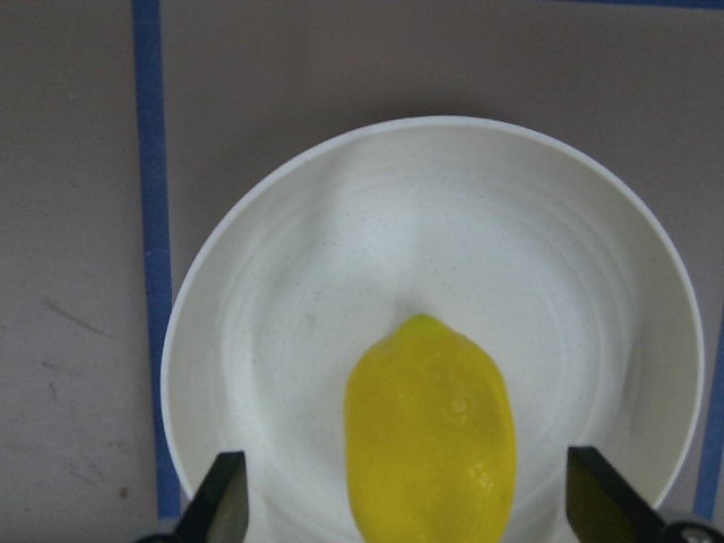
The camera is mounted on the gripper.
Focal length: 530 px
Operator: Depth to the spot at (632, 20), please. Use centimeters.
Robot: 19.3 centimeters.
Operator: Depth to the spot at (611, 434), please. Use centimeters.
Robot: 21.6 centimeters.
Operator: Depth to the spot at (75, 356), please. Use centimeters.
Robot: 21.2 centimeters.
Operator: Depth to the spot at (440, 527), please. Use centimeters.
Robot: 15.9 centimeters.
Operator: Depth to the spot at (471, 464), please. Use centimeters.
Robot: 15.4 centimeters.
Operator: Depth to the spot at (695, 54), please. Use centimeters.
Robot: 19.6 centimeters.
